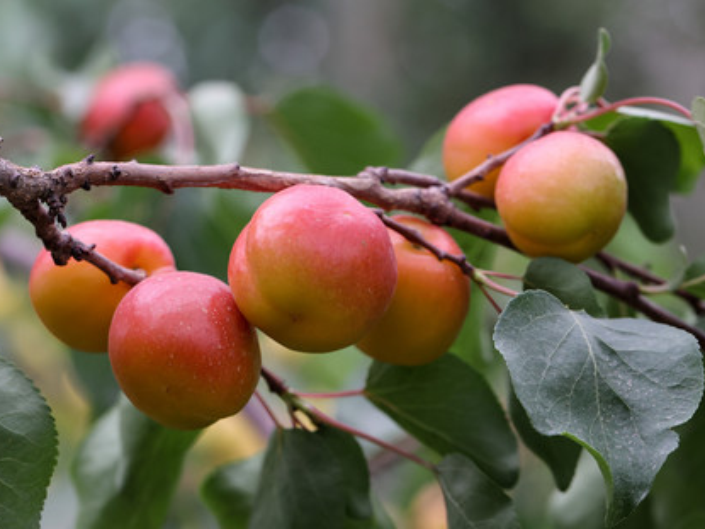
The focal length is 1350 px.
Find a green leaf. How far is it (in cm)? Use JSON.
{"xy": [449, 412], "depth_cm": 42.1}
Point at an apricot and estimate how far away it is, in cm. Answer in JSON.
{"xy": [313, 269], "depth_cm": 35.1}
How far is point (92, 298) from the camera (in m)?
0.380
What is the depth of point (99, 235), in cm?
39.0
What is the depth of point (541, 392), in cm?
35.2
